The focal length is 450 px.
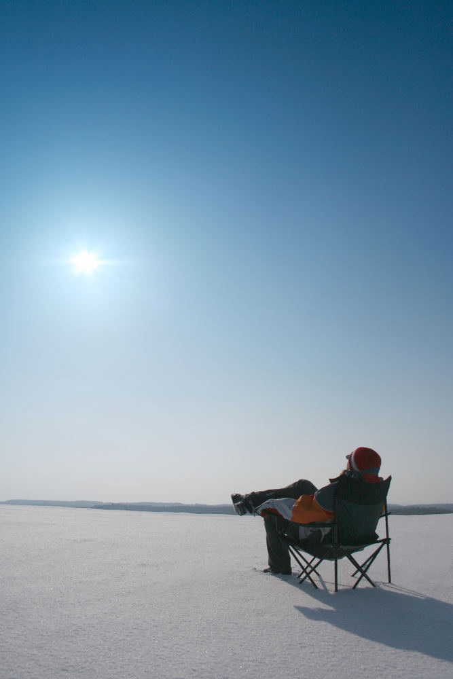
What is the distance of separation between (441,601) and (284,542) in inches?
58.3

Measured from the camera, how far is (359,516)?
4273 millimetres

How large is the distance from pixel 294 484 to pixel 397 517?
24.8 feet

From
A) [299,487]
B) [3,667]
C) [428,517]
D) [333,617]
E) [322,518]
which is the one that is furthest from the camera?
[428,517]

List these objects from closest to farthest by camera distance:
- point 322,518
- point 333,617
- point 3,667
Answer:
point 3,667, point 333,617, point 322,518

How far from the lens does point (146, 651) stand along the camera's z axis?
2598 mm

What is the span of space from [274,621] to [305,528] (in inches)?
53.3

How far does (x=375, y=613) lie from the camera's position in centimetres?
344

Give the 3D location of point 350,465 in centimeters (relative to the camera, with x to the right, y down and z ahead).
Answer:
(123, 126, 446)

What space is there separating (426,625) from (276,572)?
1.95 metres

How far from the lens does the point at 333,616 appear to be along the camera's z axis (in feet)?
11.0

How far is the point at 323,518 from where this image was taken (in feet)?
13.8

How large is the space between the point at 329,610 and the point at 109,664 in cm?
186

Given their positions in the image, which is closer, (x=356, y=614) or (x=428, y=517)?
(x=356, y=614)

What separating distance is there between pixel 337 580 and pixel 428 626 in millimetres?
1230

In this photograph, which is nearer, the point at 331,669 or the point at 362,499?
the point at 331,669

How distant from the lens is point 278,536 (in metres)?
4.73

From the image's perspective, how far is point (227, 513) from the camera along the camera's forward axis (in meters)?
14.8

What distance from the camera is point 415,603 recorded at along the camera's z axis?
374cm

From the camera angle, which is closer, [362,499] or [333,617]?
[333,617]

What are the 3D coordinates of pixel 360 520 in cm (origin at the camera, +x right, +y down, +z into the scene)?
(129, 174, 429)

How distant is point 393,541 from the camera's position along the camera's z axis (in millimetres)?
7277

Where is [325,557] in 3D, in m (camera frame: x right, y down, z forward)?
(0.92, 2.02, 4.16)
